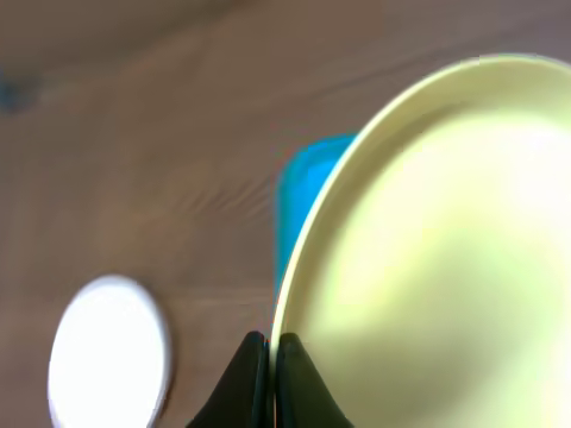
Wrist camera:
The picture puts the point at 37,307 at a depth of 21.1 inches.
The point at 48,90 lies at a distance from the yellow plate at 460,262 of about 29.3 inches.
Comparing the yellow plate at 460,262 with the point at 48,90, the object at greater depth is the point at 48,90.
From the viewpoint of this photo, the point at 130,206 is 20.0 inches away.
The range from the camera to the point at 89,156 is 22.3 inches.
